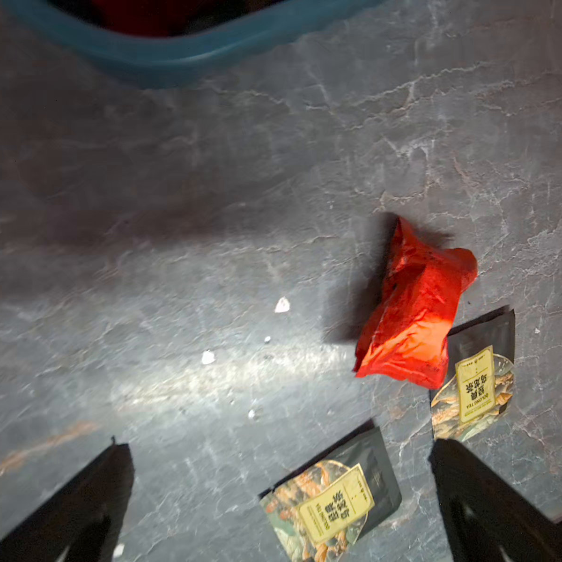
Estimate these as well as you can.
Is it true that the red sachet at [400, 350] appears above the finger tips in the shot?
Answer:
yes
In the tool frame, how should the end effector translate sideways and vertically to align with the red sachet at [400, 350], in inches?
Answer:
right 2.5 inches, then down 0.8 inches
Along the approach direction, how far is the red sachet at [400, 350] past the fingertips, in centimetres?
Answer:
7.4 centimetres
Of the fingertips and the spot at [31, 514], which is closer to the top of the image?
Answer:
the fingertips
